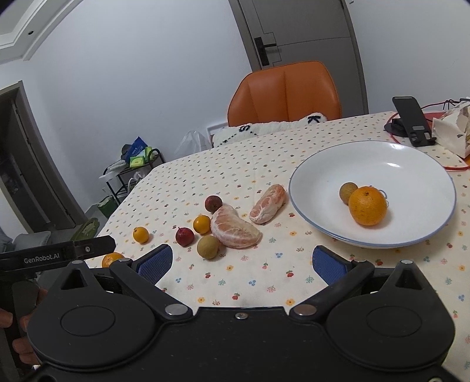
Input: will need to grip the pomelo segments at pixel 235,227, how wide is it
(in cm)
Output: 4.0 cm.
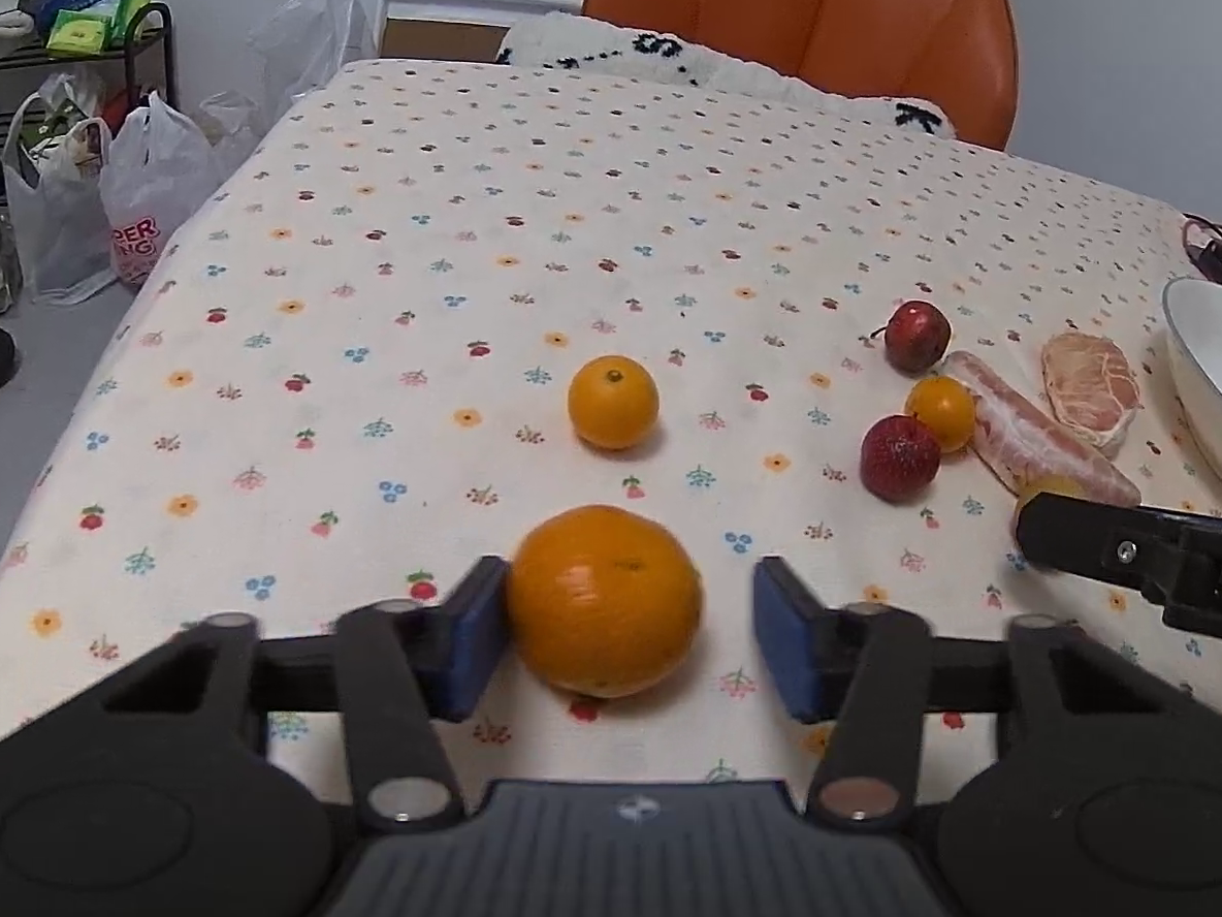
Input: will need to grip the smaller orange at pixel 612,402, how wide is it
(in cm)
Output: 2.5 cm.
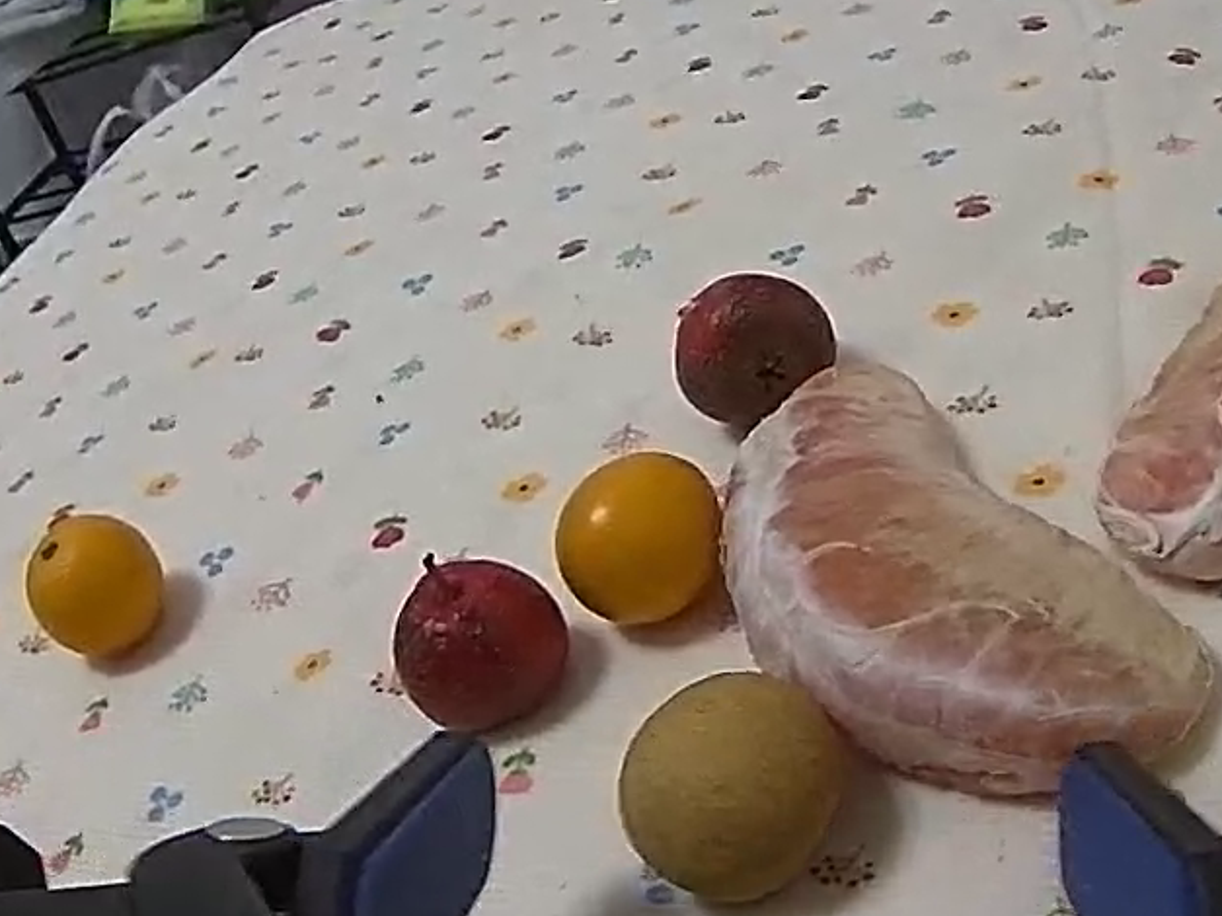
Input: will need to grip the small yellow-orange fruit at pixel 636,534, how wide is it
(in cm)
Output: 2.4 cm.
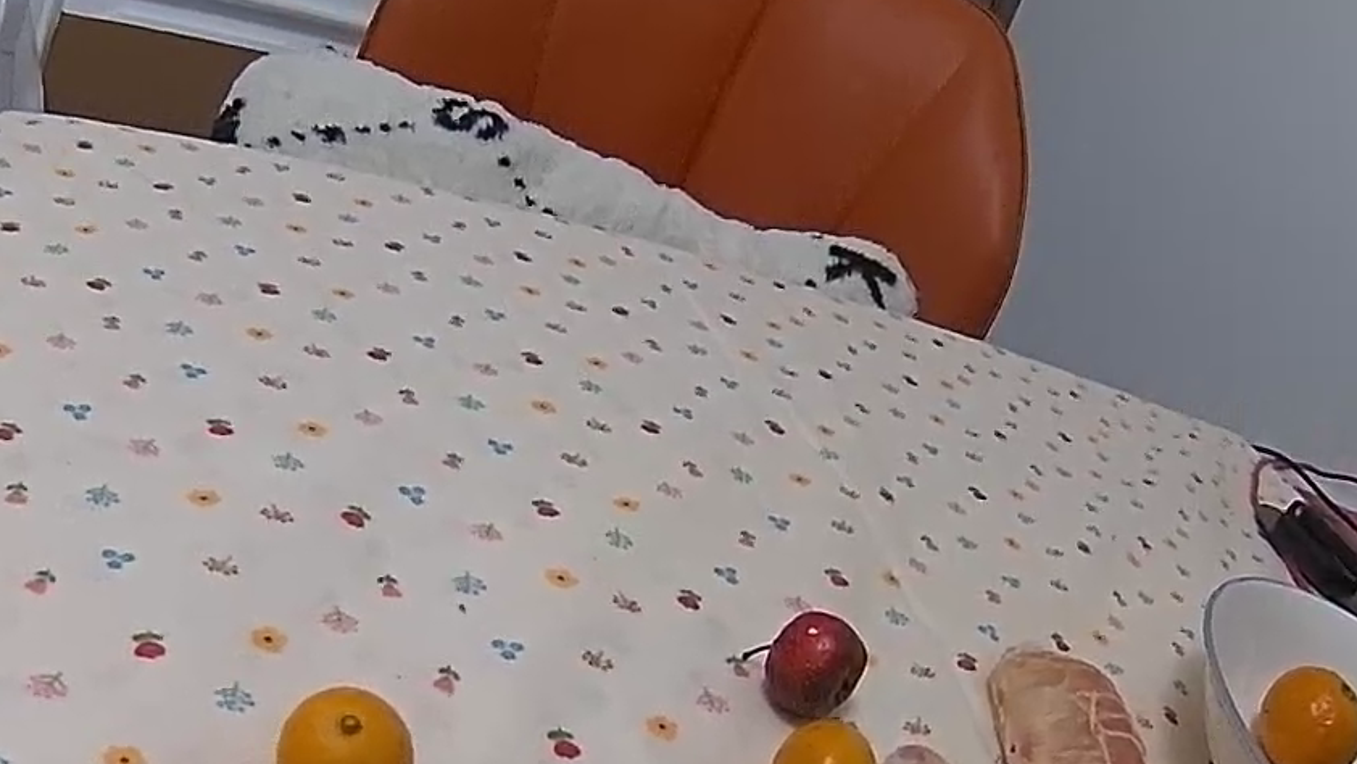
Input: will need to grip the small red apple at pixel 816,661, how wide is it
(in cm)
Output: 2.7 cm.
